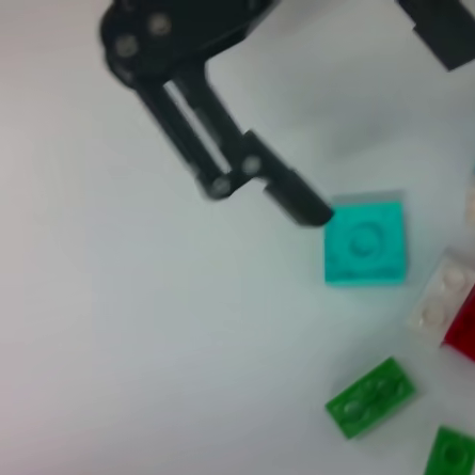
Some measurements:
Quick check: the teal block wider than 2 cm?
yes

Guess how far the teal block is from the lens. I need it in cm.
25.6

